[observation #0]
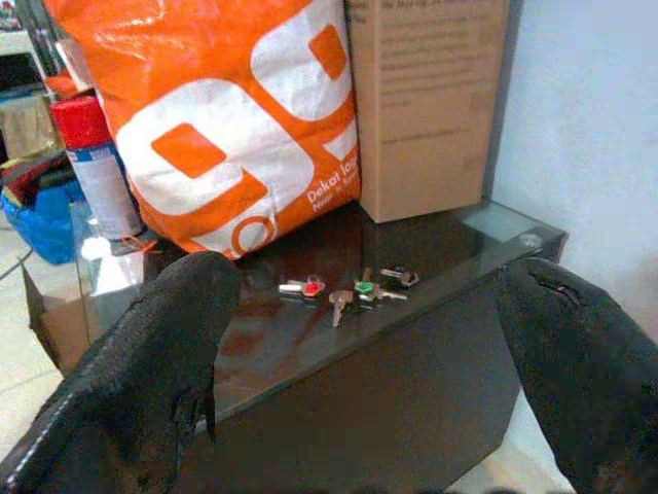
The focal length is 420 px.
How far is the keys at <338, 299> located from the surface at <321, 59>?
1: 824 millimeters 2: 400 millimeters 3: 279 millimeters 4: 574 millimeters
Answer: 3: 279 millimeters
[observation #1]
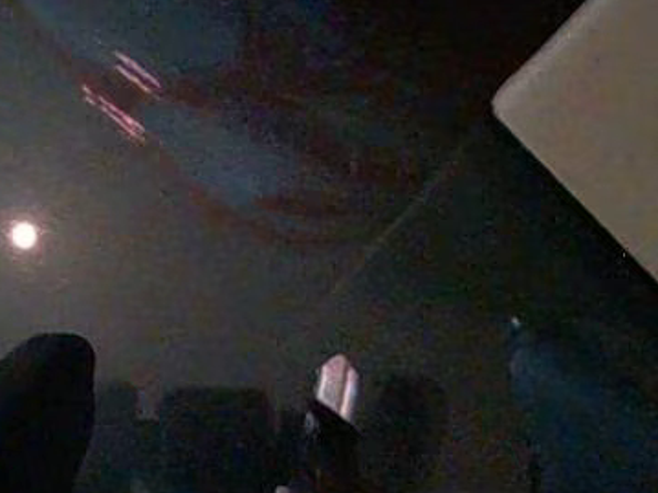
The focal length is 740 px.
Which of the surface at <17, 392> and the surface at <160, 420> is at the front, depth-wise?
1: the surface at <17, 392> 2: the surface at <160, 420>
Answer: 1: the surface at <17, 392>
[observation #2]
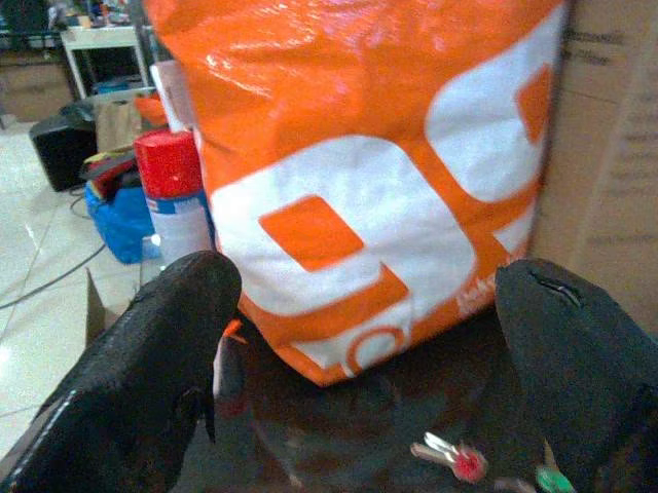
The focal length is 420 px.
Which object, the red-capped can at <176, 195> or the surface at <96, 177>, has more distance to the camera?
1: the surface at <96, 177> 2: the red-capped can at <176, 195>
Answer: 1: the surface at <96, 177>
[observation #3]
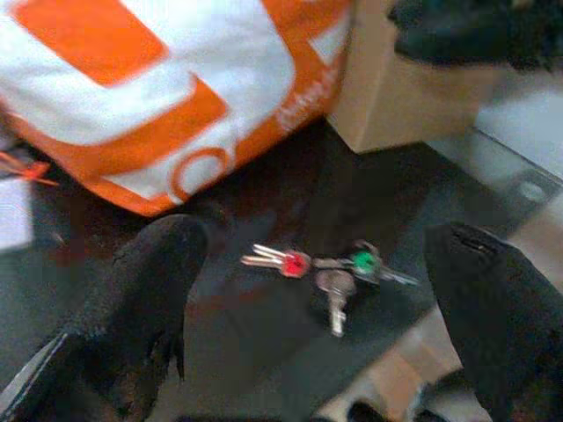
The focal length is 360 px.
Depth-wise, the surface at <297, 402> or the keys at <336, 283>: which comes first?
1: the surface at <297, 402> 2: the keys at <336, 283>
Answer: 1: the surface at <297, 402>
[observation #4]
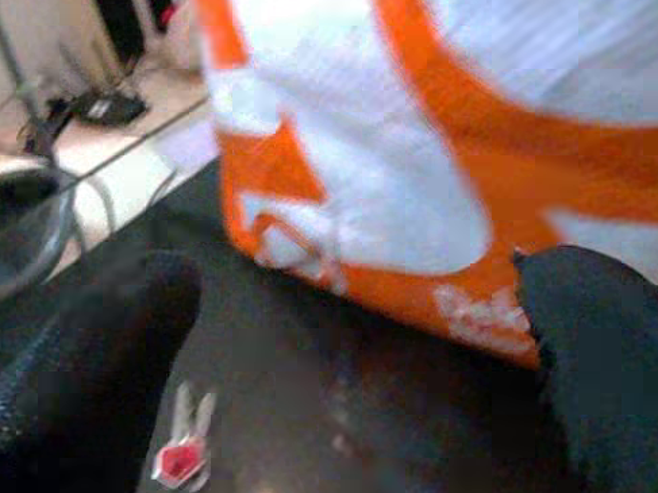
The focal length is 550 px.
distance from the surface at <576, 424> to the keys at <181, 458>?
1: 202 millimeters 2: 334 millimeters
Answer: 1: 202 millimeters
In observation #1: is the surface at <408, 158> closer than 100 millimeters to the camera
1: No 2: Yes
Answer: 1: No
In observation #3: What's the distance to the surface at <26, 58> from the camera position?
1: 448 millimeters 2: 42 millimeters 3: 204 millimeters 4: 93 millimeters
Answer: 3: 204 millimeters
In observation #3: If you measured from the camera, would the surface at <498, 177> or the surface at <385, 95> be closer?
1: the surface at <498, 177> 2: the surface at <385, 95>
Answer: 2: the surface at <385, 95>
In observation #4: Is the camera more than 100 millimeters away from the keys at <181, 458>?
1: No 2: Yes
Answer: 2: Yes
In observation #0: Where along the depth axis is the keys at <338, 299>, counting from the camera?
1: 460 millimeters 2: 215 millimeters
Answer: 1: 460 millimeters
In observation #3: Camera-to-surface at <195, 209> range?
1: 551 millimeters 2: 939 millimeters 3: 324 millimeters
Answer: 3: 324 millimeters
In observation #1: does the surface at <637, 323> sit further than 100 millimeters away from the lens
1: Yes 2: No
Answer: 1: Yes
